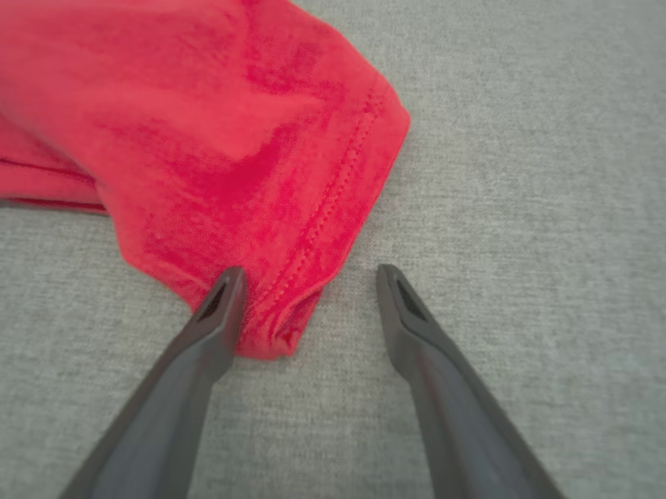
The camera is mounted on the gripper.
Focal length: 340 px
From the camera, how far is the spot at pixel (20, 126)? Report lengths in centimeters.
10.0 cm
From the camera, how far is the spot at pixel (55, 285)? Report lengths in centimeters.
9.5 cm
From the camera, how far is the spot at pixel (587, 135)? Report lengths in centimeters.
13.7 cm
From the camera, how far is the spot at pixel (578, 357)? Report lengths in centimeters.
9.8 cm
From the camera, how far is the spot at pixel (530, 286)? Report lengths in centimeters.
10.6 cm
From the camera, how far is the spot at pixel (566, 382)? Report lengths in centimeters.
9.5 cm
